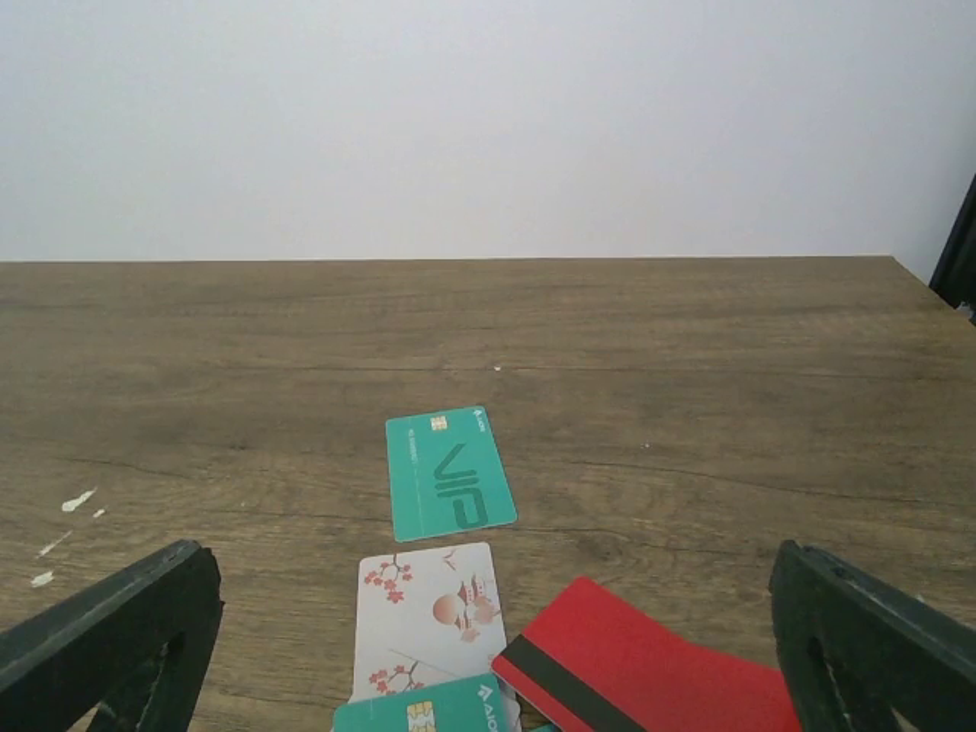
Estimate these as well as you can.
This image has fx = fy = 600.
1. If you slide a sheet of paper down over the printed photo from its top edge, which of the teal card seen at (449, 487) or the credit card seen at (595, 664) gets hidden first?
the teal card
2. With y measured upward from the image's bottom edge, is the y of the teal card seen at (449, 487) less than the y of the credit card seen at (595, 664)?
no
